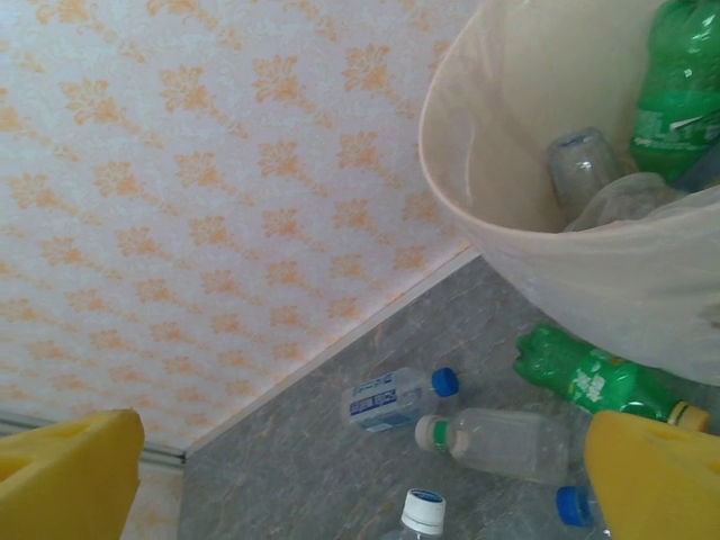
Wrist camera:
The blue cap seen at (570,500) doesn't move. Which direction in the frame, up or down, does the bin seen at (536,70) have to travel to reach it?

down

In terms of horizontal position, is the blue cap seen at (570,500) to the right of the gripper? Yes or no?

Yes.

Would the green bottle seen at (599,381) remain out of reach after the fingertips travel 20 inches straight toward it? Yes or no?

No.

Advancing 3.8 inches: do the gripper fingertips pass the blue cap seen at (570,500)? Yes or no?

No.

Left or right: which lateral move takes the gripper away from the bin seen at (536,70)?

left

